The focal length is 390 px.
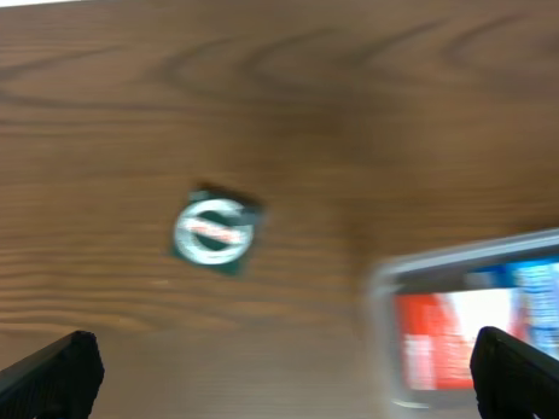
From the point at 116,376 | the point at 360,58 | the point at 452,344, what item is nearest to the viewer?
the point at 452,344

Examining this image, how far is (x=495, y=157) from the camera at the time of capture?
0.367 m

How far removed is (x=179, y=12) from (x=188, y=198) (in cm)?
20.9

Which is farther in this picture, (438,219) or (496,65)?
(496,65)

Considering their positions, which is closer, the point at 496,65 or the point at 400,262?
the point at 400,262

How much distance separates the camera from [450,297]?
0.303 meters

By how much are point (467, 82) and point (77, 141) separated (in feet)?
1.288

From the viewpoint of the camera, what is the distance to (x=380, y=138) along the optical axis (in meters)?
0.377

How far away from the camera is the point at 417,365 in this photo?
29.5 centimetres

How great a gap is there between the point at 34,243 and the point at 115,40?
22.6 centimetres

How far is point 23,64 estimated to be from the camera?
41.5cm

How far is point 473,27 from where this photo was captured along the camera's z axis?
40.1cm

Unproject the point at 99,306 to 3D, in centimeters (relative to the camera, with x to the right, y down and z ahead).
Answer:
(-16.2, 8.7, 35.1)

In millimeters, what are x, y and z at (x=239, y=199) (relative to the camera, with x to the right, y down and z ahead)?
(-37, -9, 369)

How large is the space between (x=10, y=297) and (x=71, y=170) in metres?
0.130

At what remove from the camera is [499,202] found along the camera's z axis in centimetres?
35.7

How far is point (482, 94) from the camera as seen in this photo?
38.3 centimetres

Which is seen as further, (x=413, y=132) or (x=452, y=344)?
(x=413, y=132)

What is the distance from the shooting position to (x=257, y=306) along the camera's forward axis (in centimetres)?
34.5

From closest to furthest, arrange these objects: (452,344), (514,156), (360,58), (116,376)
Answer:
(452,344) < (116,376) < (514,156) < (360,58)

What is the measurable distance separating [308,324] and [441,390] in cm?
12.0

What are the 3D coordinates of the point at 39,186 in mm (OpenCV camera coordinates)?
(-236, -23, 381)

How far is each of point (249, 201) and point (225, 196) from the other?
23 mm
